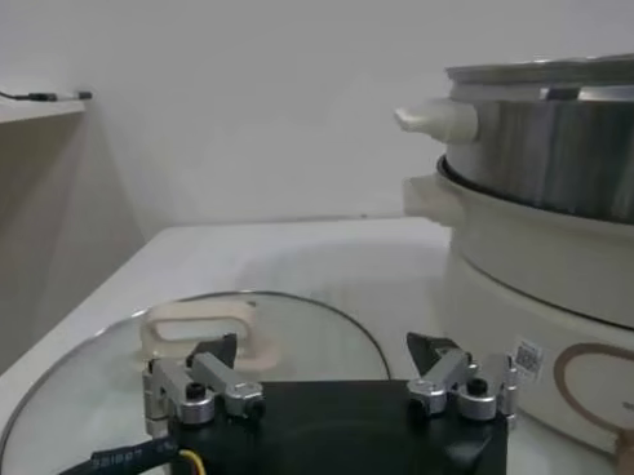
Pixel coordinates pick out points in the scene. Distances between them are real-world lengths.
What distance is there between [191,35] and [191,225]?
11.50 inches

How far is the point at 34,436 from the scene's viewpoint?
28.8 centimetres

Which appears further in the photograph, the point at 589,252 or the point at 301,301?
the point at 301,301

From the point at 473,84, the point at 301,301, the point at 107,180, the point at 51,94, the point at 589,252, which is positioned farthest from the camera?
the point at 107,180

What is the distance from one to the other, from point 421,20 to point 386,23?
0.047 metres

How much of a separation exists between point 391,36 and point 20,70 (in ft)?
1.861

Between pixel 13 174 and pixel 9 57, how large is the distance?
0.614 ft

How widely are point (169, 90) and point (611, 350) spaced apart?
2.059 feet

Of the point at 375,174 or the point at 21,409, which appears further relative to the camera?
the point at 375,174

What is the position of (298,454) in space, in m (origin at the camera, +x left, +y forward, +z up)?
(0.006, 0.132, -0.068)

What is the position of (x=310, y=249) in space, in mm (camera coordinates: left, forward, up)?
(10, 580, -17)

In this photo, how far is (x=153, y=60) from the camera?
626mm

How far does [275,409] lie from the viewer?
0.507 ft

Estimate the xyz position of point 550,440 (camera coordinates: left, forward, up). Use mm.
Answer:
(-145, 267, -126)

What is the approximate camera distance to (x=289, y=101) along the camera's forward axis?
0.637m

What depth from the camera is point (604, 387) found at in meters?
0.230

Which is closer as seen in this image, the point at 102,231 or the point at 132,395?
the point at 132,395

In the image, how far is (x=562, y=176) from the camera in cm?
21.9

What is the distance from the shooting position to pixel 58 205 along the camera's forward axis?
0.714 meters

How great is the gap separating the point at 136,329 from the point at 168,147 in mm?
354

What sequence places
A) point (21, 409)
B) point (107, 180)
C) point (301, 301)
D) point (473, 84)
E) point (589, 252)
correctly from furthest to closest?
point (107, 180), point (301, 301), point (21, 409), point (473, 84), point (589, 252)

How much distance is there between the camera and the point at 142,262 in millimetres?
572

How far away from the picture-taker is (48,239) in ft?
2.420
